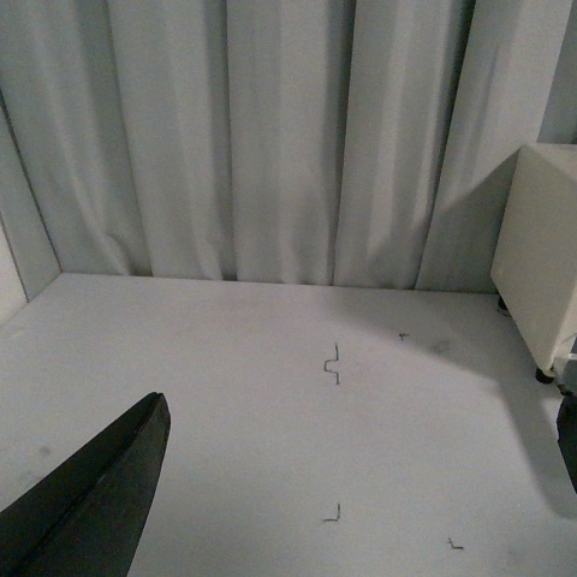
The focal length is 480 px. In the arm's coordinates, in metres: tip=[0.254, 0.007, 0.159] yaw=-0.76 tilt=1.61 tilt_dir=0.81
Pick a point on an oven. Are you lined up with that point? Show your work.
Oven: pixel (561, 263)
Where the gripper would land, going straight down: below the picture
Error right in the picture ≈ 0.231 m
Error up in the picture ≈ 0.323 m
Picture right, in the arm's axes = (cos(yaw), sin(yaw)) = (cos(-0.76), sin(-0.76)) = (0.725, -0.689)
Picture up, in the arm's axes = (-sin(yaw), cos(yaw)) = (0.689, 0.725)
Move = error right × picture right + error up × picture up = 0.231 × (0.725, -0.689) + 0.323 × (0.689, 0.725) = (0.390, 0.075) m
Goal = tip + move = (0.254, 0.007) + (0.390, 0.075) = (0.644, 0.082) m
Length of the move = √(0.390² + 0.075²) = 0.397 m
Lined up (within 0.02 m)? 0.397 ≥ 0.02, so no
